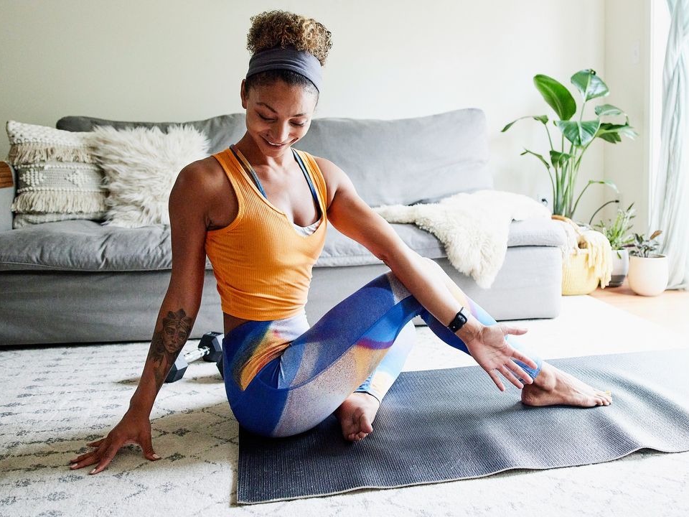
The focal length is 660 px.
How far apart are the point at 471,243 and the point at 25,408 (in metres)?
1.60

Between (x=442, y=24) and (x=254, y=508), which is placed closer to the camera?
(x=254, y=508)

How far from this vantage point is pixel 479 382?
1.94 metres

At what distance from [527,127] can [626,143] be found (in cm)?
58

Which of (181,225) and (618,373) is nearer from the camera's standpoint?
(181,225)

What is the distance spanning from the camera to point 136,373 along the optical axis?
2.22 metres

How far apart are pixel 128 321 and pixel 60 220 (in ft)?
2.25

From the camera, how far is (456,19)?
374 cm

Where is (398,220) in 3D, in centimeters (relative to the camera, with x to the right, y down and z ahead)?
(23, -16, 273)

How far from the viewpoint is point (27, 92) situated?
356 centimetres

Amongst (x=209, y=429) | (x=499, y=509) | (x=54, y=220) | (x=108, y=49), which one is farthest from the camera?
(x=108, y=49)

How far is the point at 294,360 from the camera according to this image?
142 centimetres

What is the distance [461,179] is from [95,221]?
5.72 ft

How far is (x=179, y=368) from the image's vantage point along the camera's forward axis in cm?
210

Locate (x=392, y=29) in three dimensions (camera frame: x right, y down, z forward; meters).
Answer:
(0.27, -1.29, 3.70)

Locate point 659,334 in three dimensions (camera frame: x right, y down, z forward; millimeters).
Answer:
(1188, 288, 2405)

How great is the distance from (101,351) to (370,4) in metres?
2.35

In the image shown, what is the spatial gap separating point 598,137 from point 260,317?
3008 mm

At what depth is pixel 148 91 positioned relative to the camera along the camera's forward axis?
3.62 m

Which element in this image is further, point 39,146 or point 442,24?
point 442,24

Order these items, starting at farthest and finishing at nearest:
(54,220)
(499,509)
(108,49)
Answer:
(108,49) → (54,220) → (499,509)

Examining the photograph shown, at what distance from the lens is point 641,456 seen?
1433 mm

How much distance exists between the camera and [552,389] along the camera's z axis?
1693mm
